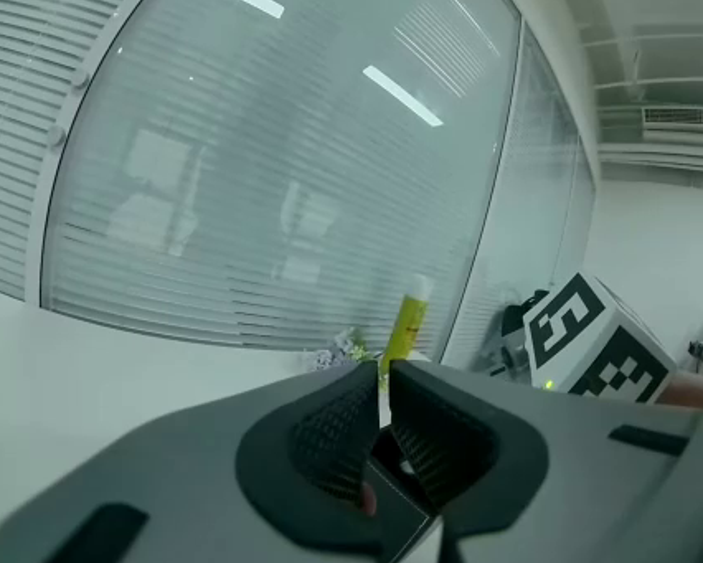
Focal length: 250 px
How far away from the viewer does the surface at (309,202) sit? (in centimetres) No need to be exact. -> Seen from the camera, the surface at (309,202) lies at a depth of 48 cm.
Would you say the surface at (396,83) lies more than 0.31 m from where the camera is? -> yes
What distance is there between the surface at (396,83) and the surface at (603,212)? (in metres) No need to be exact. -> distance from the surface at (396,83) to the surface at (603,212) is roughly 2.90 m
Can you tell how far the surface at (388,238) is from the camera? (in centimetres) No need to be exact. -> In camera coordinates, the surface at (388,238) has a depth of 61 cm.
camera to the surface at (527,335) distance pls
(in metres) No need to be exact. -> Along the camera's viewing axis, the surface at (527,335) is 0.15 m out.
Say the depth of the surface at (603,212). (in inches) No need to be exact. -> From the lens, the surface at (603,212) is about 72 in away.
